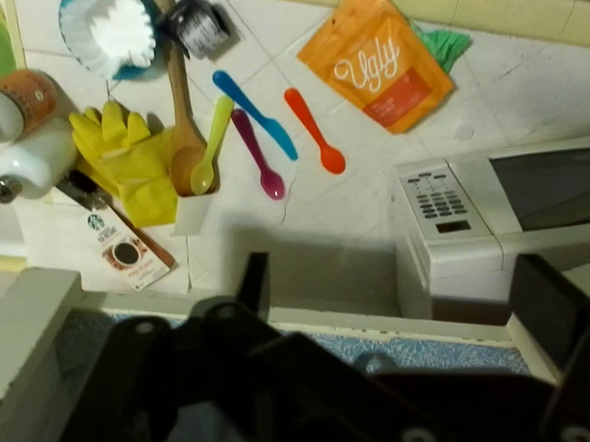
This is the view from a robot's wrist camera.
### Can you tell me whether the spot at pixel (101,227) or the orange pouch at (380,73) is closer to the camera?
orange pouch at (380,73)

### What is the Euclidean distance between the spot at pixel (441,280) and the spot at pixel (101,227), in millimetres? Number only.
555

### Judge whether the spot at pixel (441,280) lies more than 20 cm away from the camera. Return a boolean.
true

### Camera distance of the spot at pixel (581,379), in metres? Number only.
0.084

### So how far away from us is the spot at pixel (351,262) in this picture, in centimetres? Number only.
82.7

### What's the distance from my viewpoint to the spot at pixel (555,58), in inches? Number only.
25.0

